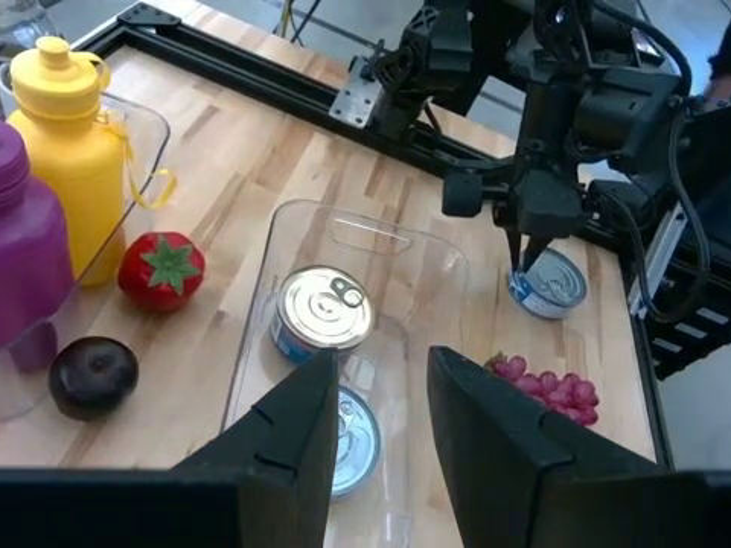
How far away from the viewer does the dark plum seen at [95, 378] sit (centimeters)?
31.4 cm.
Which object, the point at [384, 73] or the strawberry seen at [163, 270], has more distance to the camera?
Farther: the point at [384, 73]
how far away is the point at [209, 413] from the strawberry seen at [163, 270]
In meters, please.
approx 0.116 m
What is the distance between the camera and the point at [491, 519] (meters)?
It's roughly 0.076 m from the lens.
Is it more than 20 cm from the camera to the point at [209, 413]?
yes
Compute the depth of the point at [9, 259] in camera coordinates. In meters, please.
Its depth is about 0.261 m.
